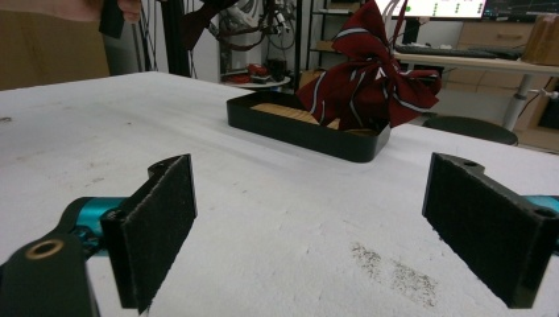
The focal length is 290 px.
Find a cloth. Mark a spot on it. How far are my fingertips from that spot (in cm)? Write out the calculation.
Where the fingertips would meet: at (302, 174), depth: about 11.2 cm
Cloth: at (369, 94), depth: about 30.0 cm
Forward = object depth - fingertip depth = 30.0 - 11.2 = 18.8 cm
Right of the fingertips: about 8.6 cm
Down from the fingertips: about -7.3 cm
Distance = sqrt(forward^2 + right^2 + down^2) = sqrt(18.8^2 + 8.6^2 + (-7.3)^2) = 21.9 cm
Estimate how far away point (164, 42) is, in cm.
149.4
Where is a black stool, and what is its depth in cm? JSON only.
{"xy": [471, 127], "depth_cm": 108.3}
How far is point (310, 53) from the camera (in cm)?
306.7
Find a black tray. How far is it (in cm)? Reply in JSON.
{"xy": [346, 145], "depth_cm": 29.4}
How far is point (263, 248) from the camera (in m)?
0.183
